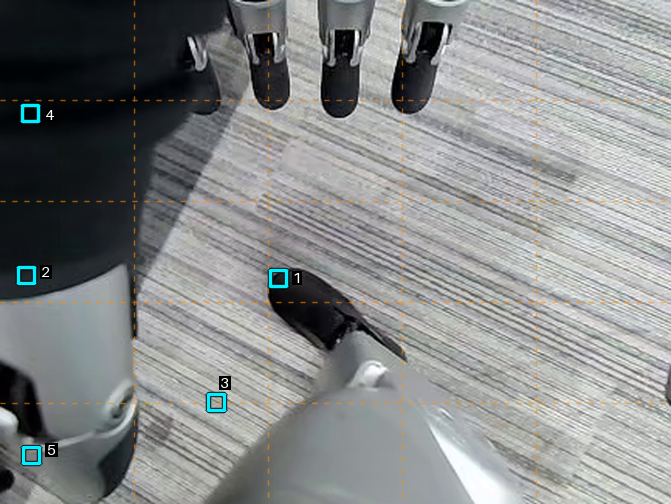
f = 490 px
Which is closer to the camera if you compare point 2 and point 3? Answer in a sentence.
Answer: The nearer one is point 2.
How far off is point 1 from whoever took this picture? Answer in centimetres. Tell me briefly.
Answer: Approximately 56.4 centimeters.
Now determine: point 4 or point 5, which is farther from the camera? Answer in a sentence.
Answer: Point 5, it's more distant.
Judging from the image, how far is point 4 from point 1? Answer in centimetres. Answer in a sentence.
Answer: That's roughly 51.6 centimeters.
